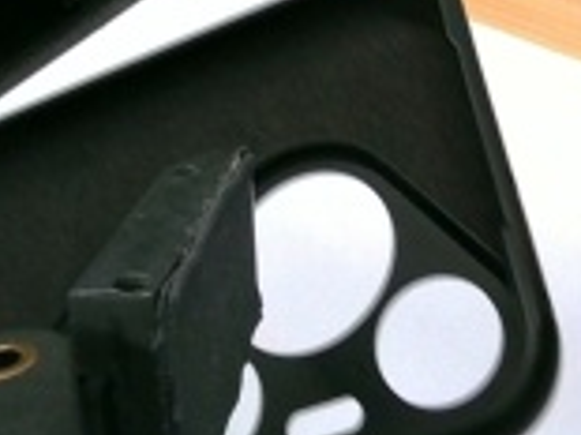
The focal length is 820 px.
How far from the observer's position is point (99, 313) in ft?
0.243

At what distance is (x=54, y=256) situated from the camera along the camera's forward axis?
0.146m

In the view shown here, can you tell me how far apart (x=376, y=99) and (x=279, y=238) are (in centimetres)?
27.0

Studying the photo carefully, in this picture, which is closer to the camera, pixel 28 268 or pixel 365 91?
pixel 365 91

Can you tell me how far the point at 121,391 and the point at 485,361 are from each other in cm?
27.0

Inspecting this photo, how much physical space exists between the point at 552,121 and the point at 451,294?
0.370 feet

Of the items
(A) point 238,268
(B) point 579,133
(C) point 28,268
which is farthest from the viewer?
(B) point 579,133

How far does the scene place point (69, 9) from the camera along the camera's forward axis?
1555 mm

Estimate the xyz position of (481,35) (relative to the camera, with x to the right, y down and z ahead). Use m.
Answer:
(0.110, -0.104, 0.452)

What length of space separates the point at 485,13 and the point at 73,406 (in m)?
0.473

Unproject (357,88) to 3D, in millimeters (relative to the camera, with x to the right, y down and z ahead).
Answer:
(11, -20, 127)

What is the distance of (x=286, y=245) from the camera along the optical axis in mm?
389

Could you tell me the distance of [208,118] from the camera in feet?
0.465

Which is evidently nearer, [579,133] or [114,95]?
[114,95]

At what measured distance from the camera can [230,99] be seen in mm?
140

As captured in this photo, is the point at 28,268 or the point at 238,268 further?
the point at 28,268

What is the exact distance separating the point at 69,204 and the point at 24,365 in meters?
0.079

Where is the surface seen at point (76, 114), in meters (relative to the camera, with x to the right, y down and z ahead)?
(-0.041, -0.020, 0.162)

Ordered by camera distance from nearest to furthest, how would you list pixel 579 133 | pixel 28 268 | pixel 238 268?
pixel 238 268 → pixel 28 268 → pixel 579 133

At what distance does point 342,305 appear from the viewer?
14.13 inches

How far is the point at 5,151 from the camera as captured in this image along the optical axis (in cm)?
16.1

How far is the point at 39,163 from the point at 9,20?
1333mm

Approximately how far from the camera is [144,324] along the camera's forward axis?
0.073 m
